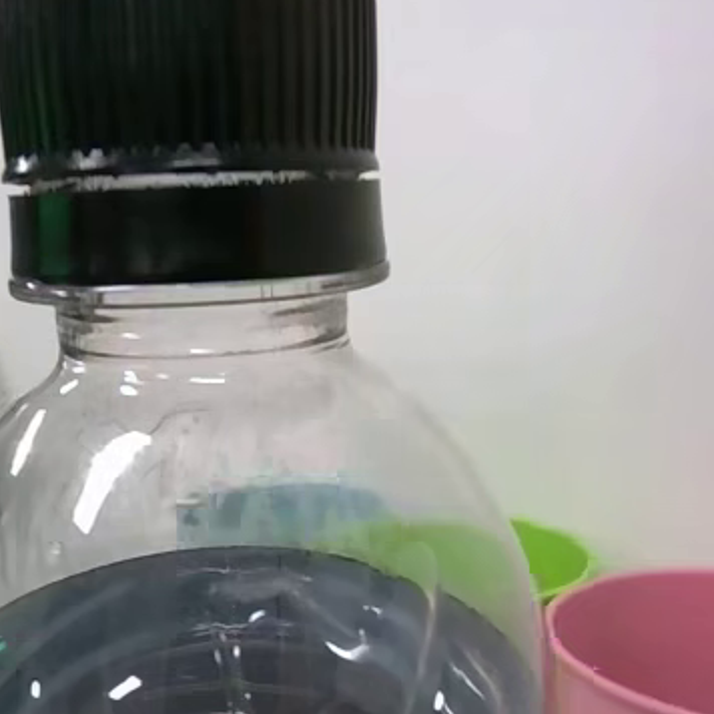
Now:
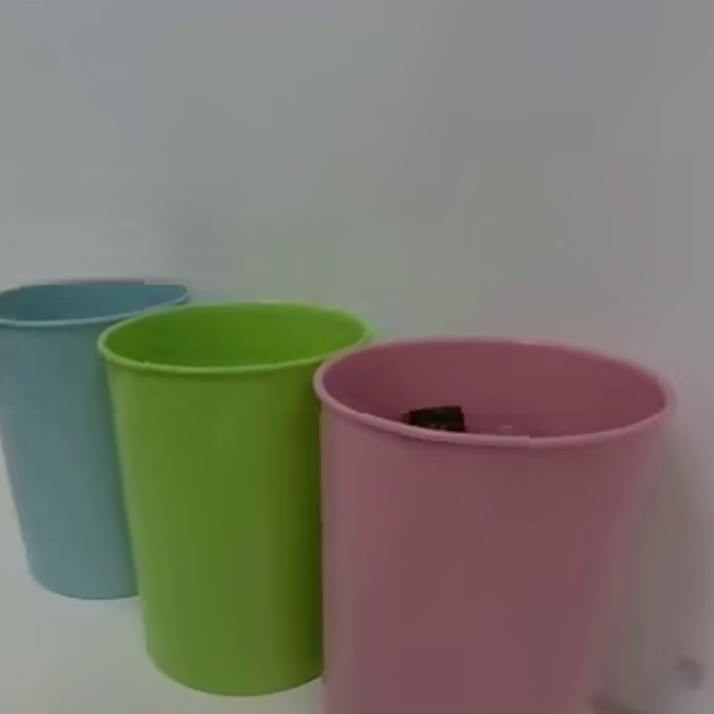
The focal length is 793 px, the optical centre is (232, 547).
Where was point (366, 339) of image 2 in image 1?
[589, 573]
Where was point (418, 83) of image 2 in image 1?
[644, 308]
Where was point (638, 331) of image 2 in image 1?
out of view
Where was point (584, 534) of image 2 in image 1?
out of view
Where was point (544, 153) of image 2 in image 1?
out of view
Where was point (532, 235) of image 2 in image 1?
out of view
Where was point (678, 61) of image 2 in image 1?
out of view
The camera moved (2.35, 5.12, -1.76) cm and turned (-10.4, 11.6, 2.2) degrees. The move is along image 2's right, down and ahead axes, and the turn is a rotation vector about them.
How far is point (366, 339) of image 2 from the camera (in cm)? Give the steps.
In image 1: (589, 573)
Lens distortion: small
With the camera's turn undone = (589, 573) rotated by (10.4, -11.6, -2.2) degrees = (410, 421)
Parallax in y = 421 - 339 = 82 px
Pixels from centre = 421 - 547 = -126 px
Depth = (focal length * move down - pixels from centre * move ahead) / parallax = (793 * 5.12 - (-126) * (-1.76)) / 82 = (4060.16 - 221.76) / 82 = 3838.4 / 82 = 46.8 cm
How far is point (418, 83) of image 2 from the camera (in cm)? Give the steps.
In image 1: (644, 308)
Lens distortion: too large to triangulate
Depth by eye ~ 44.4 cm
